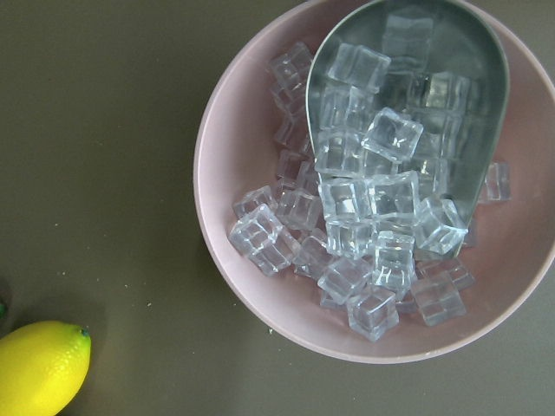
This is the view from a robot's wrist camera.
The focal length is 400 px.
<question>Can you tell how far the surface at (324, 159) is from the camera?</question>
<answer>225 mm</answer>
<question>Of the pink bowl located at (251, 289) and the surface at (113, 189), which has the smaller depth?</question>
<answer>the pink bowl located at (251, 289)</answer>
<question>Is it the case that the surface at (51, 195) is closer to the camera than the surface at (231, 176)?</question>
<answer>nope</answer>
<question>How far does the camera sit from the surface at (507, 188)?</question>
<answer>252 mm</answer>
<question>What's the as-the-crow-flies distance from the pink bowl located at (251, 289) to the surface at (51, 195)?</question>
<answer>197 mm</answer>
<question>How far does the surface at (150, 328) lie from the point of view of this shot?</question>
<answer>324 mm</answer>
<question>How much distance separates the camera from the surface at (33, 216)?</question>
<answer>323 mm</answer>
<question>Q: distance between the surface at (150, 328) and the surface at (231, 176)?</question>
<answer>154 mm</answer>
